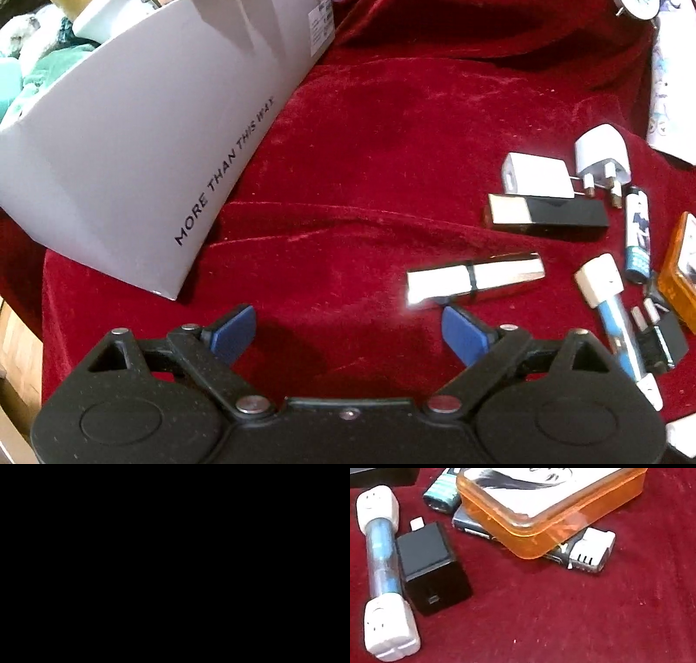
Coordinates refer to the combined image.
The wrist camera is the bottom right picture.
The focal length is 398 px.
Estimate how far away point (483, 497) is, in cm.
16.7
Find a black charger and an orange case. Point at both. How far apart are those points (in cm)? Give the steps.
Black charger: pixel (433, 574), depth ≈ 15.8 cm
Orange case: pixel (552, 486), depth ≈ 16.8 cm
Offset across the image ≈ 6.3 cm
Depth offset = 16.8 - 15.8 = 1.0 cm
Total distance = sqrt(offset across the image^2 + depth offset^2) = sqrt(6.3^2 + 1.0^2) = 6.4 cm
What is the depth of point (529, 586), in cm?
17.8
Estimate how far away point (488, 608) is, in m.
0.17
